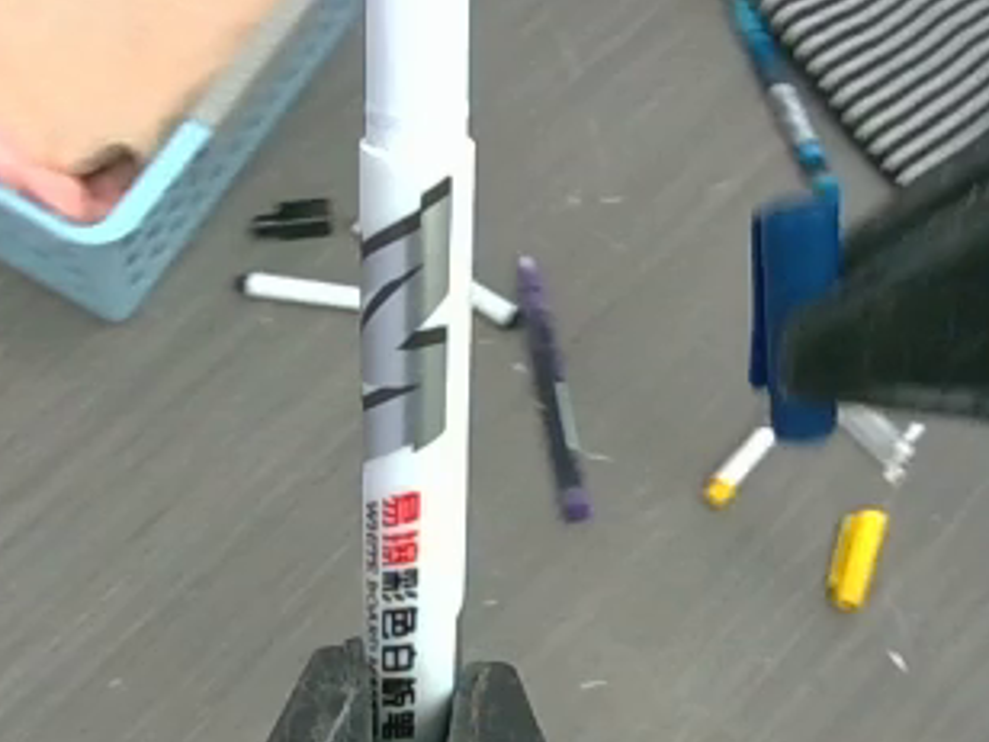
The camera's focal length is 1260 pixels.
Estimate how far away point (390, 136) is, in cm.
10.8
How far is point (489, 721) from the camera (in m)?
0.121
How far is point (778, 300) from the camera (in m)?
0.197
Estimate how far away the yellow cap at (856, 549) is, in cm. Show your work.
Physical span ≈ 4.3 cm
Edges: (841, 607), (868, 508)
Apparent span = √((868 − 841)² + (607 − 508)²) = 103 px
Depth = focal length × physical span ÷ apparent span = 1260 × 4.3 ÷ 103 = 52.6 cm
